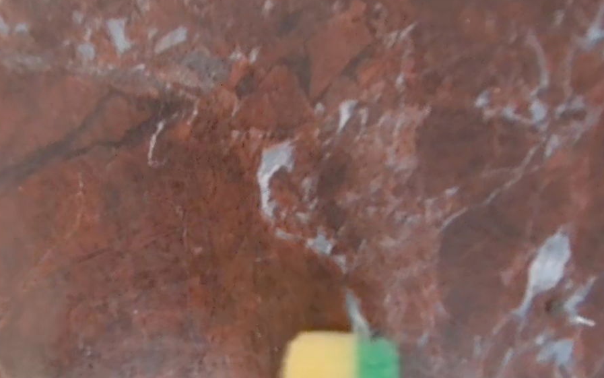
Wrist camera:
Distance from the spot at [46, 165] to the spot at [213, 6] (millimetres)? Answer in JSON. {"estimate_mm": 51}
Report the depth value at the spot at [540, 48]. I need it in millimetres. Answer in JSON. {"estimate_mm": 111}
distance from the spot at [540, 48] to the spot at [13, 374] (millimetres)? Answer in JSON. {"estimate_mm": 138}
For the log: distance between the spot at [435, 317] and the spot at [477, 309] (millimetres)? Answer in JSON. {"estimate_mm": 9}
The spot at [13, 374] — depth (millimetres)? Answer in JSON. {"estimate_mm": 97}
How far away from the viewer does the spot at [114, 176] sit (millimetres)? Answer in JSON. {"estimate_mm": 97}
